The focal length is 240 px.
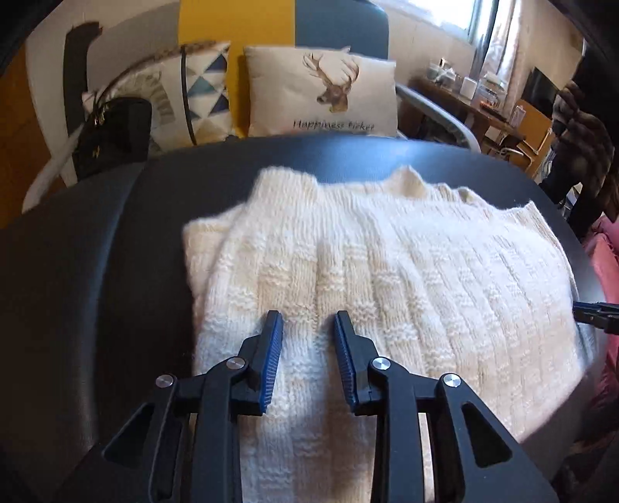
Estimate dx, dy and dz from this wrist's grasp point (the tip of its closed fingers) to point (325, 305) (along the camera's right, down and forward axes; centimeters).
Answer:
(1.1, -0.8, 0.1)

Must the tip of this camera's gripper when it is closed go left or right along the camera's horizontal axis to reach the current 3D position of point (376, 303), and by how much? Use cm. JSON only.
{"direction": "right", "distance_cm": 4.1}

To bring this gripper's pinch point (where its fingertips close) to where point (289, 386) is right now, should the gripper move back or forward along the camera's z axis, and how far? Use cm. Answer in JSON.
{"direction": "back", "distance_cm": 2.8}

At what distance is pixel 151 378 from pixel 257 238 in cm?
12.4

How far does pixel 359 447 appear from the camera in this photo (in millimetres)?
84

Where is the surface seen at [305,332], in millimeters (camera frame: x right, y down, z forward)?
(0, 39, 121)

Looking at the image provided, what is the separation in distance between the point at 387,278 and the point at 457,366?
0.07 meters

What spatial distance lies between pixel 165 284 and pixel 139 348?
0.06 m

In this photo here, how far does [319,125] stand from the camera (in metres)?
0.61

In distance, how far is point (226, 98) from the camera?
1.675 feet

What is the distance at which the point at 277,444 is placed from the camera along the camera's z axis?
0.09m

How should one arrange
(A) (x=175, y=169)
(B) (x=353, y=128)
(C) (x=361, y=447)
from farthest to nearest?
(B) (x=353, y=128)
(A) (x=175, y=169)
(C) (x=361, y=447)

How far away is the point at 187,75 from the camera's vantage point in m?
0.40

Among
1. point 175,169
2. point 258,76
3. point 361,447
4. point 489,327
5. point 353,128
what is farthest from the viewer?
point 353,128

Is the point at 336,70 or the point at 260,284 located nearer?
the point at 260,284

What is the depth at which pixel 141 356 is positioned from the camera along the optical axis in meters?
0.13

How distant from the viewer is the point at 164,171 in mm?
239

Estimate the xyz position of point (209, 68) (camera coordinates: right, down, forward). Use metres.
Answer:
(-0.236, -0.469, 0.418)

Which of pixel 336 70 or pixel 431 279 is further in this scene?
pixel 336 70

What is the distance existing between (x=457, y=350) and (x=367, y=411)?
8.3 cm

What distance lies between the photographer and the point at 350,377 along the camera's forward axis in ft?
0.25

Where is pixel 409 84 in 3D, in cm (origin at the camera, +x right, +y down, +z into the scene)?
(52.7, -87.6, 88.9)

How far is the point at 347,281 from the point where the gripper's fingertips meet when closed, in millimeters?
35

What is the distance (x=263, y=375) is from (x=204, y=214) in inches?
6.70

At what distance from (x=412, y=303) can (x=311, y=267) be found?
2.60 inches

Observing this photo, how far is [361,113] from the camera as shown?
1.996ft

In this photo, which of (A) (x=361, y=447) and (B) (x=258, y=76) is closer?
(A) (x=361, y=447)
